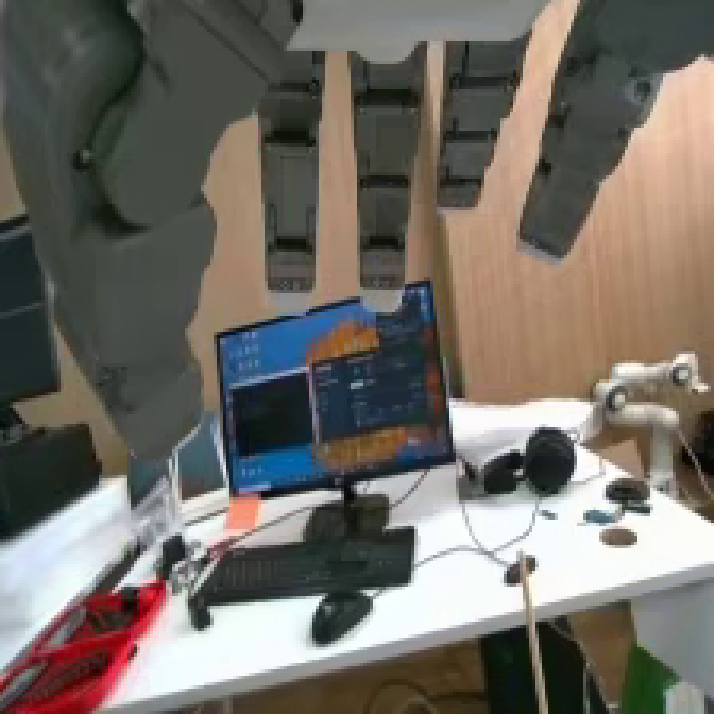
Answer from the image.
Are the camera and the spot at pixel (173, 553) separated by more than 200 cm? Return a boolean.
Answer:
False
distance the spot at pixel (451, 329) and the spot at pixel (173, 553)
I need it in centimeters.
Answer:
About 196.0 cm.
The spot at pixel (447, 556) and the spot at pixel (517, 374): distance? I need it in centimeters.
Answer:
About 188.3 cm.
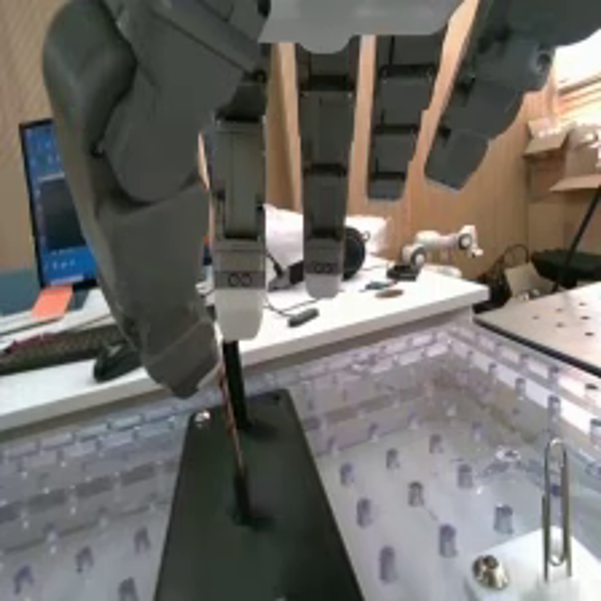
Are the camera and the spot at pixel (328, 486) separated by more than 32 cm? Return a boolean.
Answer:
False
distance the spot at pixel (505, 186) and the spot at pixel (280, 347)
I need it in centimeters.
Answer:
About 290.8 cm.
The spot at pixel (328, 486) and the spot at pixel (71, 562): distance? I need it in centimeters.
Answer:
About 11.9 cm.
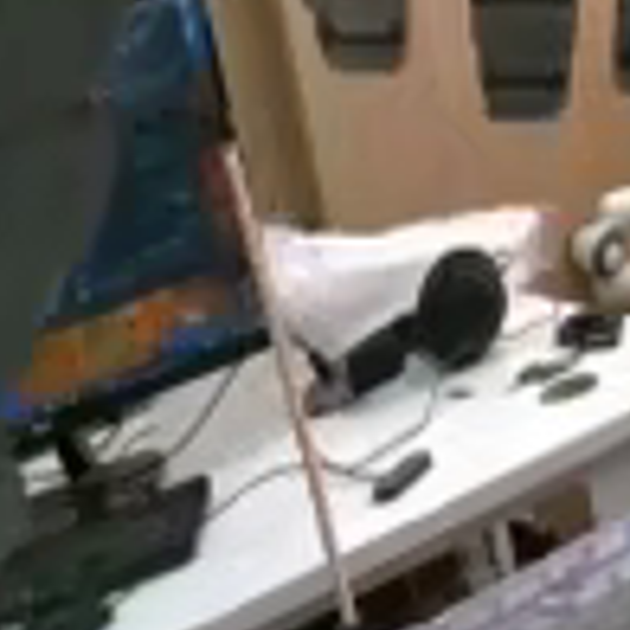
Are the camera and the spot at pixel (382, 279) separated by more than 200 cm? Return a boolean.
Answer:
False
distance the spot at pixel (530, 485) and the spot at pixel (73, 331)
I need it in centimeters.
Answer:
About 53.6 cm.
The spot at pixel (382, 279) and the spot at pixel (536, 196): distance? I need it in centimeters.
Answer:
About 176.3 cm.
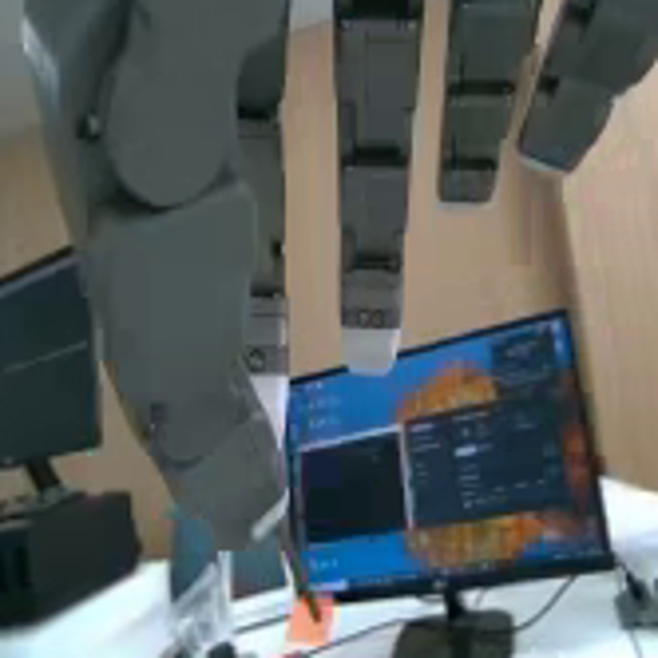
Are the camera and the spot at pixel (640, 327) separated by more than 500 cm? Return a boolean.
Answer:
False
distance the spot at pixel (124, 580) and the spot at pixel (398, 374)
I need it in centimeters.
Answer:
About 68.9 cm.
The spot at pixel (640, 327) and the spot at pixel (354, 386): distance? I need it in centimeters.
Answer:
About 177.0 cm.
